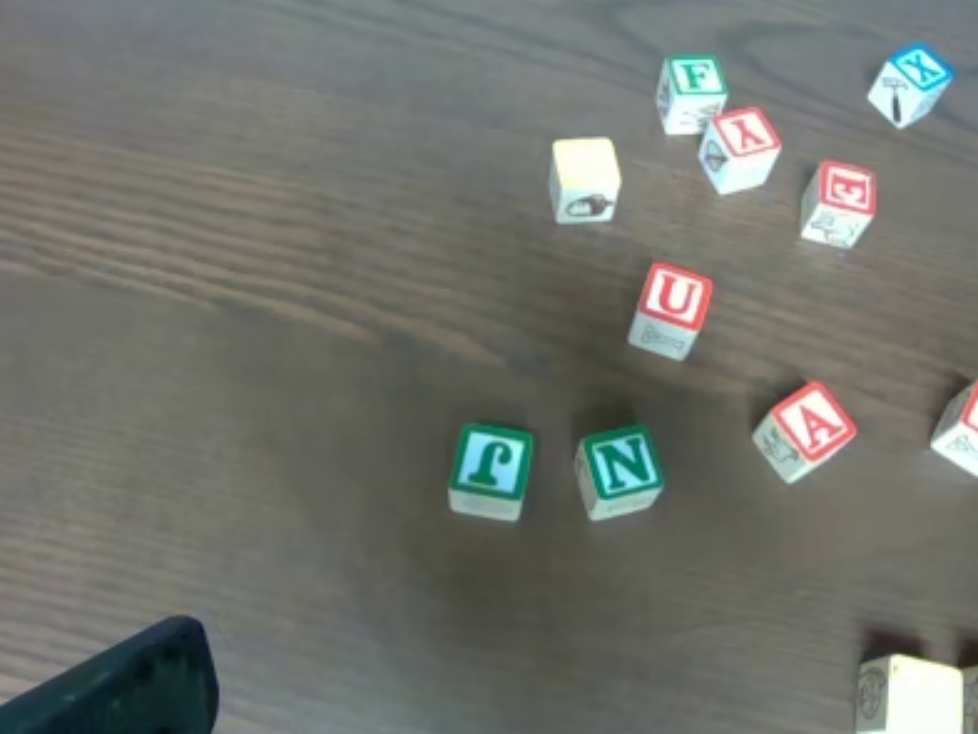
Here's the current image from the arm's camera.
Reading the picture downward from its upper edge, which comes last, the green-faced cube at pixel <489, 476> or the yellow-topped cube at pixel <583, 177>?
the green-faced cube
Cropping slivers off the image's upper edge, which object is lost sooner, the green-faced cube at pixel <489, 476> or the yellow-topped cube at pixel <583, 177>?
the yellow-topped cube
